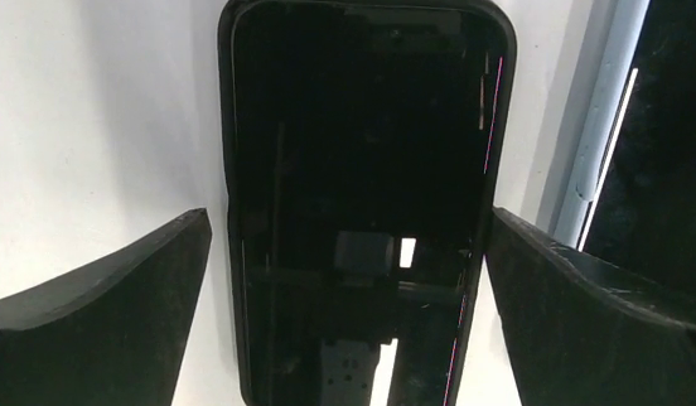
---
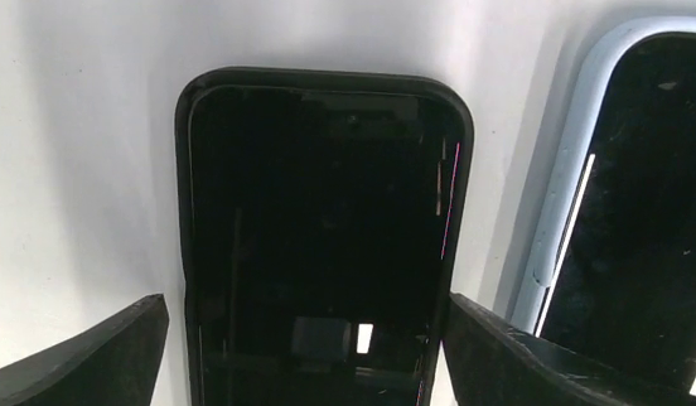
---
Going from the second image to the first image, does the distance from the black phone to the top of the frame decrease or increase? decrease
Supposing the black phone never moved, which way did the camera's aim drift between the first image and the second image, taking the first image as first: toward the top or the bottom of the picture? the top
